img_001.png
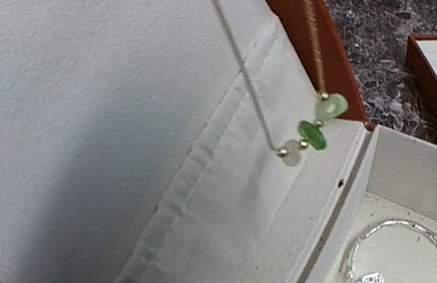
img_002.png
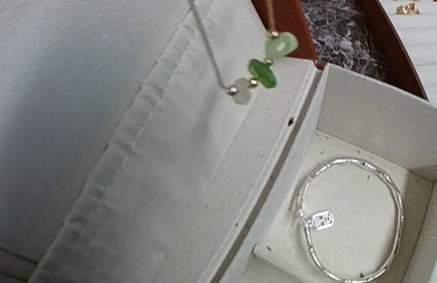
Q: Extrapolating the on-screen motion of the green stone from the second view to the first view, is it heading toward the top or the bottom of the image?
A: the bottom
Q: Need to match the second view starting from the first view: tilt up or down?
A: down
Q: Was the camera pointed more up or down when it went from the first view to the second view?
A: down
